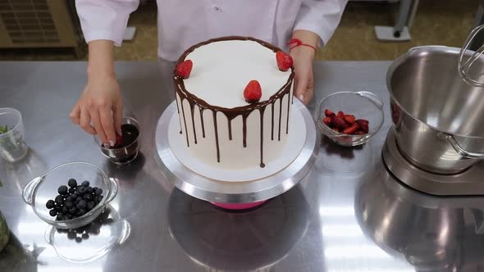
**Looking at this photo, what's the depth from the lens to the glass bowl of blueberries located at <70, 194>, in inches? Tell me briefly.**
Depth: 46.3 inches.

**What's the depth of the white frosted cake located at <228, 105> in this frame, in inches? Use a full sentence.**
The camera is 41.5 inches from the white frosted cake located at <228, 105>.

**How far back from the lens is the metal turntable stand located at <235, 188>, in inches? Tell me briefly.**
That's 43.6 inches.

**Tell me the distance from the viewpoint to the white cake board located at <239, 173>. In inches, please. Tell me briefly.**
The depth is 44.4 inches.

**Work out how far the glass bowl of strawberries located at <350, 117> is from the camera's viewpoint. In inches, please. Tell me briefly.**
That's 50.4 inches.

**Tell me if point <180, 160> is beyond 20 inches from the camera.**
Yes.

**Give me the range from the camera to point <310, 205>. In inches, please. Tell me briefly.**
Looks like 47.6 inches.

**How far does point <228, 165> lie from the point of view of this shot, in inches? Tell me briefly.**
Roughly 44.5 inches.

